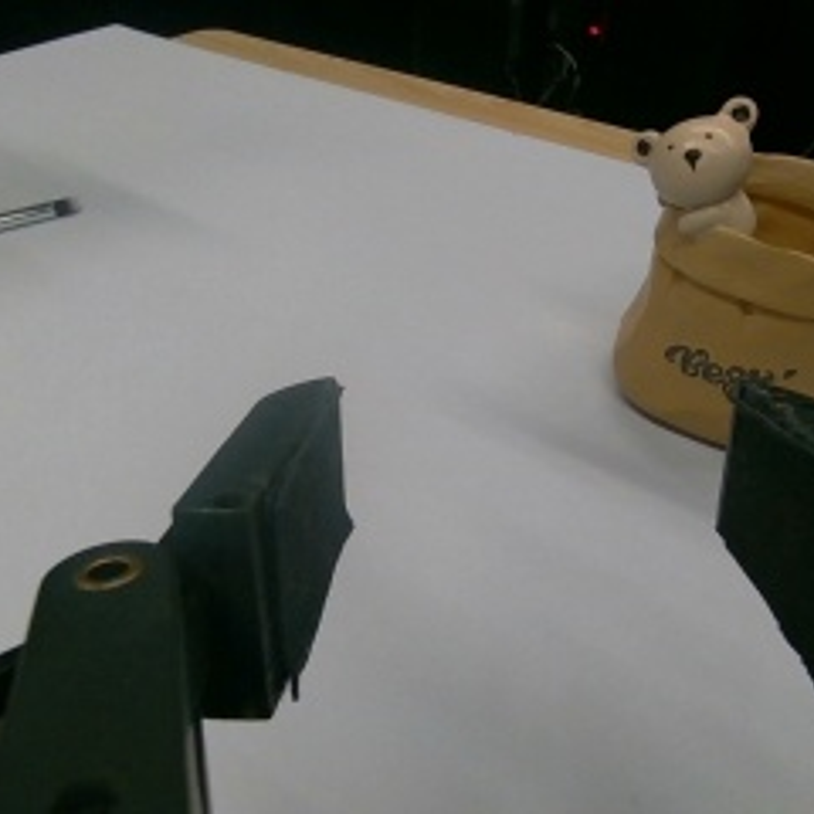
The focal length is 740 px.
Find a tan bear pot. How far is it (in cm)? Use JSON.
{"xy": [768, 303], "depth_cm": 21.0}
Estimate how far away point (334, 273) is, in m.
0.335
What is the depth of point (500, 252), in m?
0.351
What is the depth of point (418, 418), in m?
0.263
